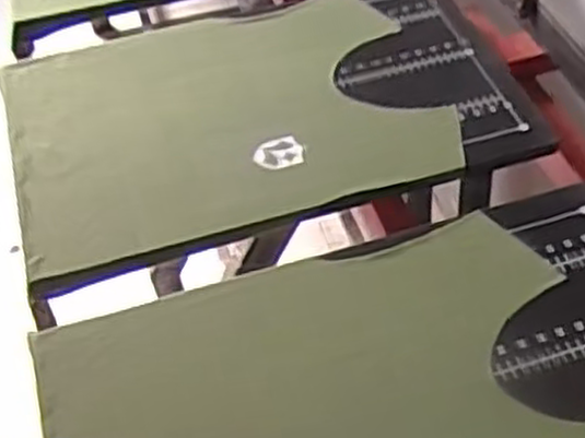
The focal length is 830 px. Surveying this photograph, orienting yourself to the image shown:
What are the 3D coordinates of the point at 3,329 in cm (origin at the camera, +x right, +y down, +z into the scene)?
(-70.2, 27.6, 210.6)

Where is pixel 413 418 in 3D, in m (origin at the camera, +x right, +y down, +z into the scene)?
(0.107, 0.176, 0.714)

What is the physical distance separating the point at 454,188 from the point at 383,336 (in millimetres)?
448

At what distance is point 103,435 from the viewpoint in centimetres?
72.7

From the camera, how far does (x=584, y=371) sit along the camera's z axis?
716mm

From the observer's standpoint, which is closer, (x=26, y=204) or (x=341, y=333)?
(x=341, y=333)

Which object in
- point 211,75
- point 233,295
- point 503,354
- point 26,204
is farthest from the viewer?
point 211,75

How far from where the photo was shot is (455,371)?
2.411 feet

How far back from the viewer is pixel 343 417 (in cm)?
72.2

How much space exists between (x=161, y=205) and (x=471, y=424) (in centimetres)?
40.8

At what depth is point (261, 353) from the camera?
2.542 feet

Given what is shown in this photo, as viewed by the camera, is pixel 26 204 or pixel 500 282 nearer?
pixel 500 282

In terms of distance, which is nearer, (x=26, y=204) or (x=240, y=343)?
(x=240, y=343)

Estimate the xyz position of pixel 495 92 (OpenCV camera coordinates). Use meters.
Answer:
(0.243, -0.150, 1.002)

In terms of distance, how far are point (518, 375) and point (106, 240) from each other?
43.4 centimetres

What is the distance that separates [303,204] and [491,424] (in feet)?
1.043

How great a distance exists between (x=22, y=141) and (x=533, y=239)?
558mm

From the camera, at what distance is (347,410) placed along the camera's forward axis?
0.728 m

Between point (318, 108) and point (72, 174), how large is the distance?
0.939ft

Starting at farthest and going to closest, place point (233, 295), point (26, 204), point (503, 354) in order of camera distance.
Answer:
point (26, 204) > point (233, 295) > point (503, 354)

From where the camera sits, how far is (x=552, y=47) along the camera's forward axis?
3.555ft

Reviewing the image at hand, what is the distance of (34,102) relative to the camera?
1.075 m

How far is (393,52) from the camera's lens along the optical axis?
3.473 ft
